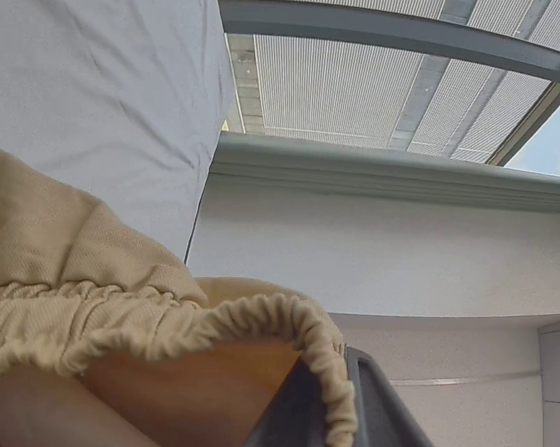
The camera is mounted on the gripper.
> Out of the point at (392, 271) and the point at (525, 404), which one is the farther away?
1. the point at (525, 404) 2. the point at (392, 271)
1
> Give me the depth of the point at (327, 199).
1. 302 centimeters 2. 211 centimeters
2
> Under 100 centimeters from the camera, the point at (231, 271)?
1. No 2. Yes
1
> Please report the distance between the lens and the point at (559, 396).
1. 359 centimeters 2. 207 centimeters
2
